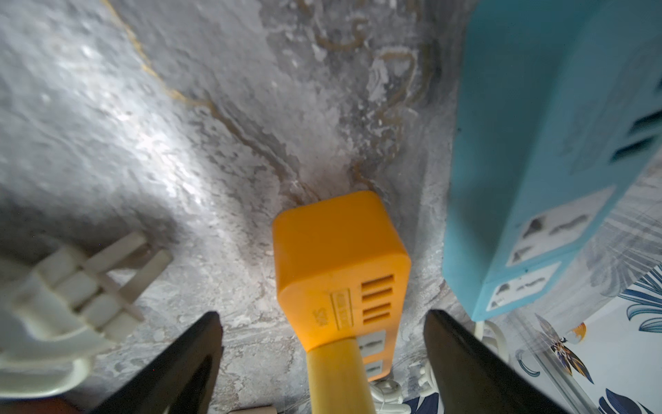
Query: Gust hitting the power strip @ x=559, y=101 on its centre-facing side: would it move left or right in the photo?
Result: right
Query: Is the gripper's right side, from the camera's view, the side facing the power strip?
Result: yes
